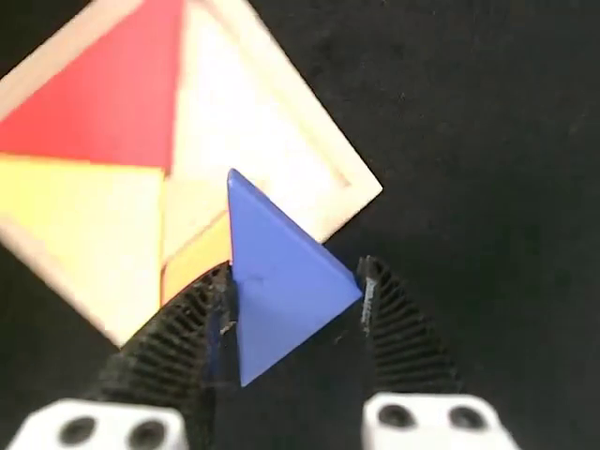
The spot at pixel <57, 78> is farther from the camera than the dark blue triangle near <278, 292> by 1 inch.
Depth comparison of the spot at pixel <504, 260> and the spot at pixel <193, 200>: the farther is the spot at pixel <504, 260>.
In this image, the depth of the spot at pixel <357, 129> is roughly 7 inches.
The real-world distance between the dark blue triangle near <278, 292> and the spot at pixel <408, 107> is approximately 4 inches.
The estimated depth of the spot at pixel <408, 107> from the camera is 7 inches.
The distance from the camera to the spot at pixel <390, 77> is 7 inches.
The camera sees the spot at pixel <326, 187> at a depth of 7 inches.
